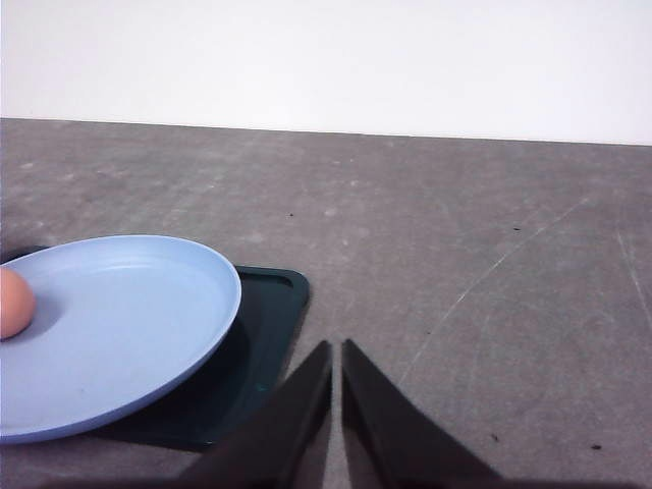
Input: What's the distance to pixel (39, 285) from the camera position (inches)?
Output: roughly 13.5 in
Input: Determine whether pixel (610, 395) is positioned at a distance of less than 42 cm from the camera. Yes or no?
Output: yes
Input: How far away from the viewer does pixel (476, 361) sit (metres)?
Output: roughly 0.298 m
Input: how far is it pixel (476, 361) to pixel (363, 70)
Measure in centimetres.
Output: roughly 48.8 cm
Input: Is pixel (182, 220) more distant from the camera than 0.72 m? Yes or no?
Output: no
